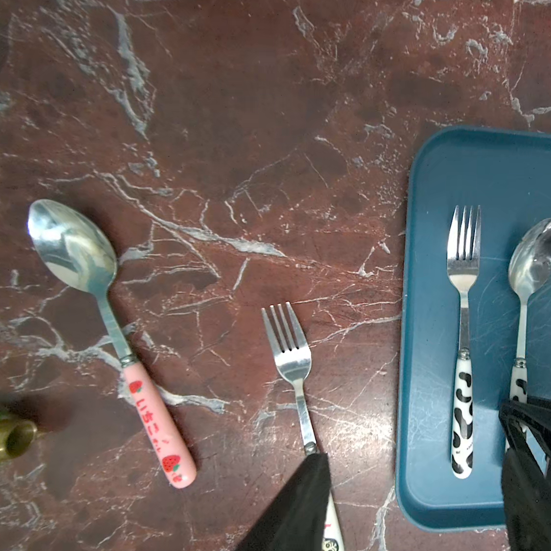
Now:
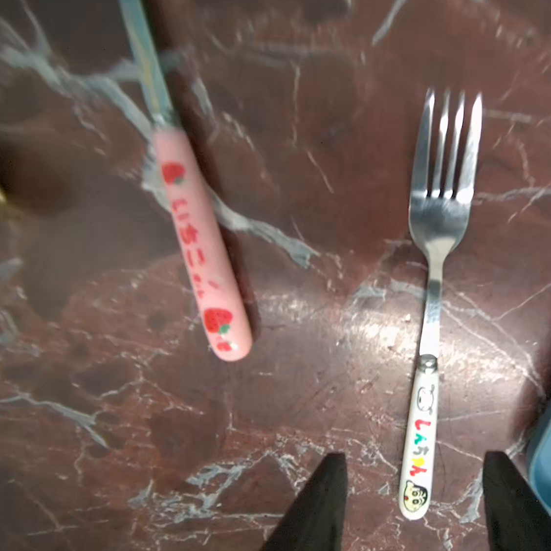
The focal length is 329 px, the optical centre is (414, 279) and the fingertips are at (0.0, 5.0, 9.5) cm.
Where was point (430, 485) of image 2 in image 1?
[339, 537]
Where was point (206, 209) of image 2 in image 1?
[157, 399]
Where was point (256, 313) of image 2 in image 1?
[197, 451]
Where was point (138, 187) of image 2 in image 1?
[115, 397]
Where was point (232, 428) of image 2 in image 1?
[193, 539]
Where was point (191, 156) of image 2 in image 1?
[145, 373]
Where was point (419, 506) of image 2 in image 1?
out of view
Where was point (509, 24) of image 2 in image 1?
[300, 261]
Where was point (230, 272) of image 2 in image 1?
[176, 430]
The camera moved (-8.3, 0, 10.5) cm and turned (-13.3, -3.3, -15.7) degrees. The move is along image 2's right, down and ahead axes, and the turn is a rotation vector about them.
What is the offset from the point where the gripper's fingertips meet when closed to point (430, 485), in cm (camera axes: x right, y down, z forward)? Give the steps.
Match in image 1: (339, 537)
Lens distortion: small
Corrected for the turn = (339, 537) rotated by (13.3, 3.3, 15.7) degrees = (319, 407)
Shift in x = 319 − 430 = -111 px
Pixels from centre = 319 − 414 = -95 px
Depth = (focal length × move right − pixels from centre × move ahead) ÷ shift = (329 × (-8.3) − (-95) × 10.5) ÷ (-111) = (-2730.7 − (-997.5)) ÷ (-111) = -1733.2 ÷ (-111) = 15.6 cm
Right of the camera ≈ 0.8 cm
Down from the camera ≈ 9.1 cm
Offset = (right, down, depth) − fingertips = (0.8, 9.1, 15.6) − (0.0, 5.0, 9.5) = (0.8, 4.1, 6.1) cm
Between the fingers? no
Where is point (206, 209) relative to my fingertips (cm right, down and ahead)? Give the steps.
Match in image 1: (157, 399)
Lens distortion: small, but non-square pixels can throw off triangulation
Estimated depth ≈ 11.6 cm
Right of the camera ≈ -7.3 cm
Down from the camera ≈ -2.3 cm
Offset = (right, down, depth) − fingertips = (-7.3, -2.3, 11.6) − (0.0, 5.0, 9.5) = (-7.3, -7.3, 2.1) cm
Between the fingers? no
